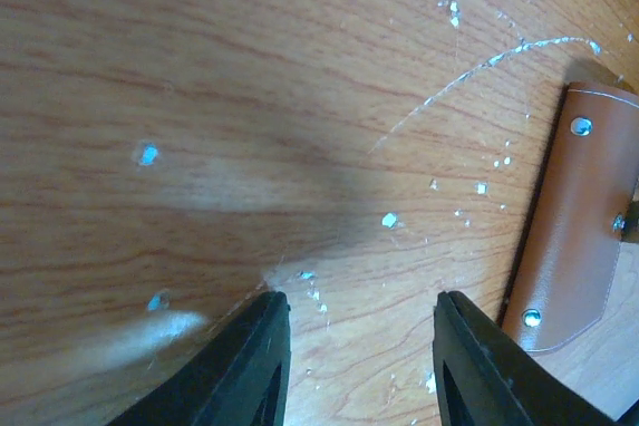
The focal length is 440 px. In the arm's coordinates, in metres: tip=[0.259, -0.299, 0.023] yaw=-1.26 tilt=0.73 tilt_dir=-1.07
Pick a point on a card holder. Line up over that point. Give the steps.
Card holder: pixel (581, 213)
Going straight down, the gripper lands at: (321, 291)
Gap right in the image ~ 0.105 m
Gap up in the image ~ -0.005 m, after correcting for the viewing angle (in raw pixels, the point is above the landing spot)
Image right, in the arm's axes = (cos(yaw), sin(yaw)) = (cos(-1.26), sin(-1.26)) = (0.306, -0.952)
Image up, in the arm's axes = (-sin(yaw), cos(yaw)) = (0.952, 0.306)
Move = gap right * image right + gap up * image up = 0.105 * (0.306, -0.952) + (-0.005) * (0.952, 0.306) = (0.027, -0.101) m
Target = tip + move = (0.259, -0.299) + (0.027, -0.101) = (0.286, -0.400) m
Distance to move = sqrt(0.027**2 + (-0.101)**2) = 0.105 m
Lined up before moving (within 0.02 m)? 0.105 >= 0.02, so no
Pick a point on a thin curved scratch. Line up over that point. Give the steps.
Thin curved scratch: pixel (493, 60)
Going straight down, the gripper lands at: (321, 291)
Gap right in the image ~ 0.063 m
Gap up in the image ~ 0.051 m
Image right, in the arm's axes = (cos(yaw), sin(yaw)) = (cos(-1.26), sin(-1.26)) = (0.306, -0.952)
Image up, in the arm's axes = (-sin(yaw), cos(yaw)) = (0.952, 0.306)
Move = gap right * image right + gap up * image up = 0.063 * (0.306, -0.952) + 0.051 * (0.952, 0.306) = (0.068, -0.044) m
Target = tip + move = (0.259, -0.299) + (0.068, -0.044) = (0.327, -0.343) m
Distance to move = sqrt(0.068**2 + (-0.044)**2) = 0.081 m
Lined up before moving (within 0.02 m)? 0.081 >= 0.02, so no
